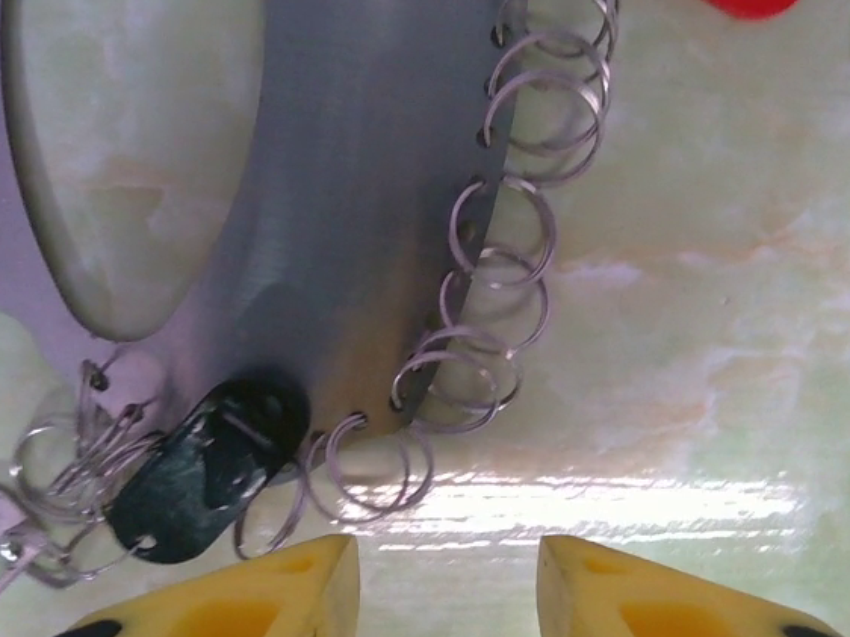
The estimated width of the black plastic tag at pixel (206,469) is 0.021 meters.
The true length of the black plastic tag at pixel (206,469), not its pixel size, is 0.047 meters.
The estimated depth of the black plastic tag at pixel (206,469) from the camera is 0.120 meters.
